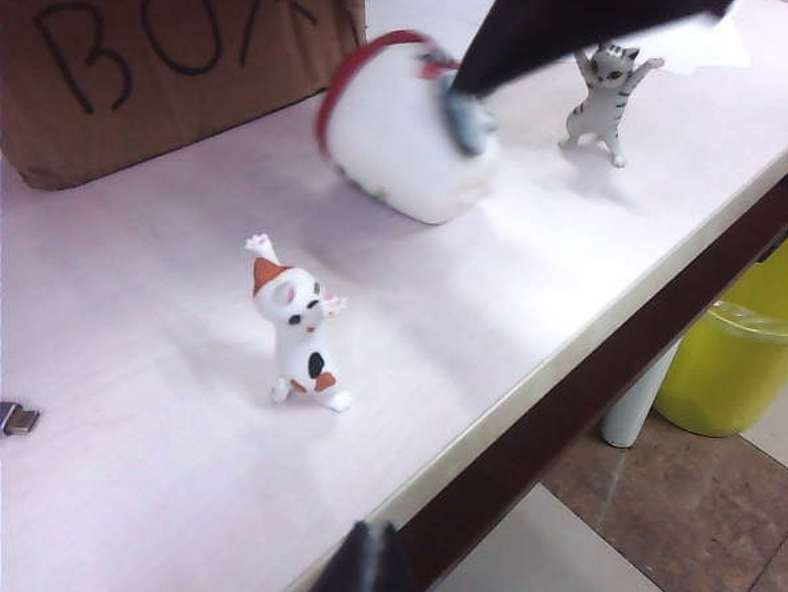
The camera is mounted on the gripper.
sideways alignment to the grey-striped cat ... Right: 8.4 centimetres.
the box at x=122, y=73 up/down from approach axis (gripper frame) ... Up: 3.6 centimetres.
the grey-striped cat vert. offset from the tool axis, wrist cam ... Up: 3.7 centimetres.
